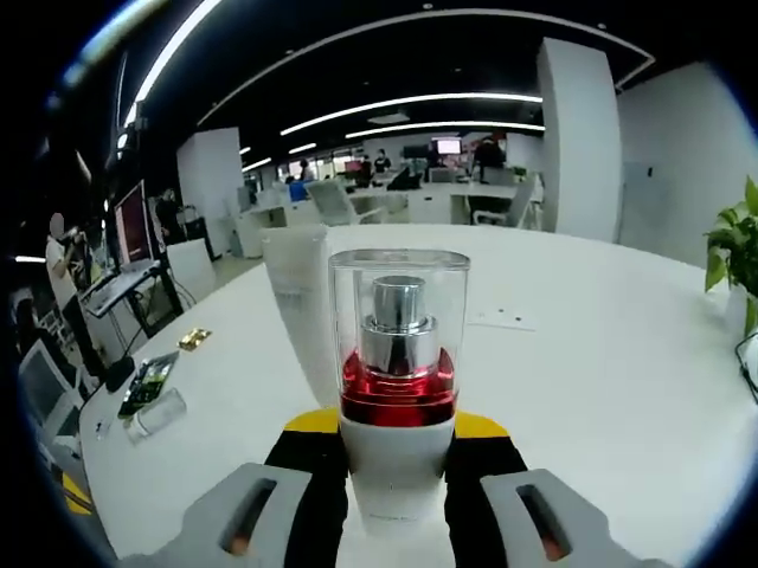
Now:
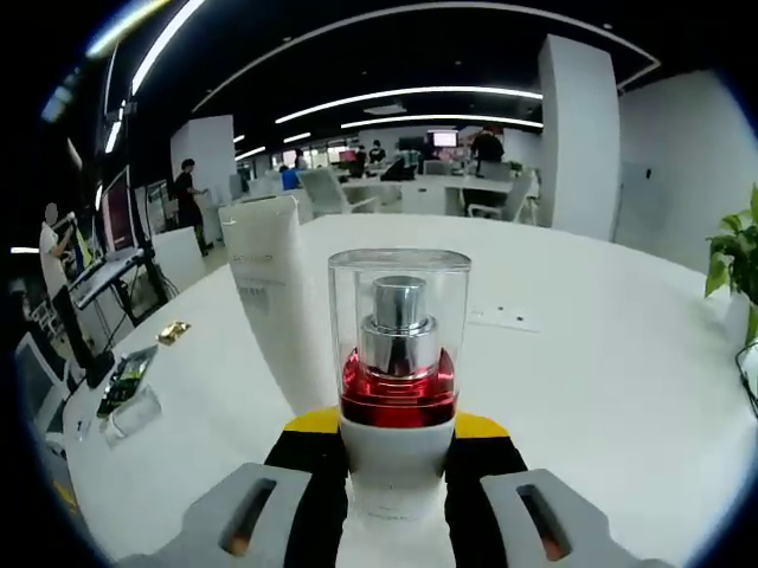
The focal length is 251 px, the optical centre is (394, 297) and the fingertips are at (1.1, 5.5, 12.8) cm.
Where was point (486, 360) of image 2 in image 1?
[486, 357]
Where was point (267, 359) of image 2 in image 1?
[300, 361]
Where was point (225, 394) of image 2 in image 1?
[248, 395]
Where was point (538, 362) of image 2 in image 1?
[535, 358]
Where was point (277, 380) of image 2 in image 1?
[309, 381]
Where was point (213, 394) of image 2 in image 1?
[236, 395]
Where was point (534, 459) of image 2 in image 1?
[534, 459]
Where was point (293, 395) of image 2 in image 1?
[320, 395]
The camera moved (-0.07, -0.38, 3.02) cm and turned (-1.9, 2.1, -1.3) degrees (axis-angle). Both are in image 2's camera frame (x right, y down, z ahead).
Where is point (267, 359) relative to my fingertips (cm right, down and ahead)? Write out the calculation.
Match in image 1: (300, 361)
Lens distortion: too large to triangulate
Depth ≈ 13.5 cm
Right of the camera ≈ -7.7 cm
Down from the camera ≈ 3.8 cm
From the fingertips = (right, down, depth) - fingertips = (-7.7, 3.8, 13.5) - (1.1, 5.5, 12.8) = (-8.8, -1.7, 0.7) cm
Between the fingers? no
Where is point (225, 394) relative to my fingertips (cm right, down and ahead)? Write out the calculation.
Match in image 1: (248, 395)
Lens distortion: too large to triangulate
Depth ≈ 21.8 cm
Right of the camera ≈ -18.9 cm
Down from the camera ≈ 10.9 cm
From the fingertips = (right, down, depth) - fingertips = (-18.9, 10.9, 21.8) - (1.1, 5.5, 12.8) = (-20.0, 5.4, 9.0) cm
Between the fingers? no
